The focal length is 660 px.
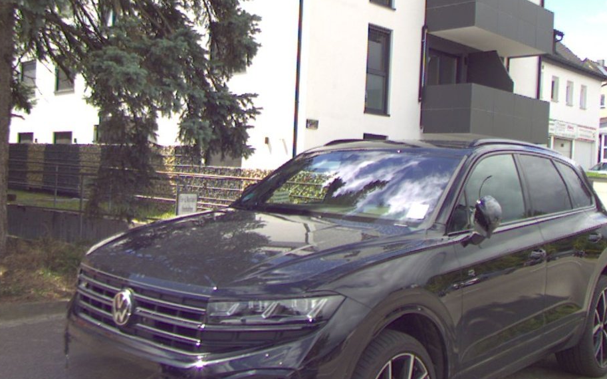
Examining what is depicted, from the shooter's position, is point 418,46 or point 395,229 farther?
point 418,46

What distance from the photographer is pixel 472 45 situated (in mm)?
21465

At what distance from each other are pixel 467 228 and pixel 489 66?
1822 centimetres

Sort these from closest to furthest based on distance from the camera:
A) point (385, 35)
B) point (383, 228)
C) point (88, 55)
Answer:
point (383, 228)
point (88, 55)
point (385, 35)

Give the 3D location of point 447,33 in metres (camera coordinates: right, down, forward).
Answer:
(4.20, -4.46, 20.23)

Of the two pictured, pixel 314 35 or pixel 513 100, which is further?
pixel 513 100

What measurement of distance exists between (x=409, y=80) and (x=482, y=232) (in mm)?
15618

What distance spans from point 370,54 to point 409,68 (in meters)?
1.86

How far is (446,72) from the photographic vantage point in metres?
20.6

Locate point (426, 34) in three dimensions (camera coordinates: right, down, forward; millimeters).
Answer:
(3448, -4256, 19308)

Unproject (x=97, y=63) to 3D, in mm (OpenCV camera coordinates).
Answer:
(-1813, -1069, 5615)

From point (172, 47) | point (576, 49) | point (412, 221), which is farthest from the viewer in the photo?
point (576, 49)

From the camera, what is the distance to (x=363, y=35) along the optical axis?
56.6ft

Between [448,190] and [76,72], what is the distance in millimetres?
3483

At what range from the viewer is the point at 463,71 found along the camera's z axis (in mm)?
21203

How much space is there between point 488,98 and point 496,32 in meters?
2.33

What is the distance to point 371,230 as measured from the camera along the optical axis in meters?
3.42

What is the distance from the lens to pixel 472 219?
12.7 feet

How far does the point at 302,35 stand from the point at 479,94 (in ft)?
18.5

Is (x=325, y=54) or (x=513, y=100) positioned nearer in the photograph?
(x=325, y=54)

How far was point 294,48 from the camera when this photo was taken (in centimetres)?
1600

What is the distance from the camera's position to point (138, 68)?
19.0 feet

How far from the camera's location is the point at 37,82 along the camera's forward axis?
796 cm
